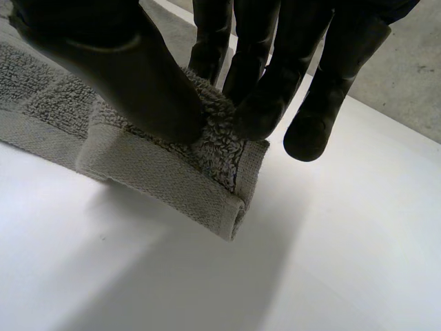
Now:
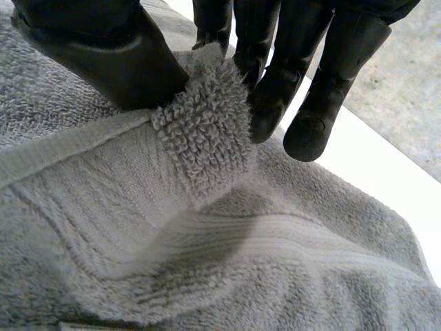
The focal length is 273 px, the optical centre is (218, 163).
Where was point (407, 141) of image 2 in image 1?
[362, 88]
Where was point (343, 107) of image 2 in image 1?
hidden
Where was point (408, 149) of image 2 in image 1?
[364, 96]
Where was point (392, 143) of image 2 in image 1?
[349, 94]
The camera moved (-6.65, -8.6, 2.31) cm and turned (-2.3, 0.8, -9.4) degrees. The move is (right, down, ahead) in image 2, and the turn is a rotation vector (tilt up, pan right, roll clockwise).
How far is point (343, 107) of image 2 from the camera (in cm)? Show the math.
Same point in image 1: hidden, so can't triangulate
Estimated depth ≈ 60.1 cm
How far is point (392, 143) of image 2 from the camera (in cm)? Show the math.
Same point in image 1: (349, 94)
Lens distortion: small
Corrected for the turn = (349, 94) rotated by (2.3, -0.8, 9.4) degrees = (356, 105)
Disparity in y = 105 - 143 = -38 px
Pixels from centre = 105 - 163 = -58 px
Depth = (focal length * move down - pixels from centre * move ahead) / disparity = (273 * (-8.6) - (-58) * 2.31) / (-38) = (-2347.8 - (-133.98)) / (-38) = -2213.82 / (-38) = 58.3 cm
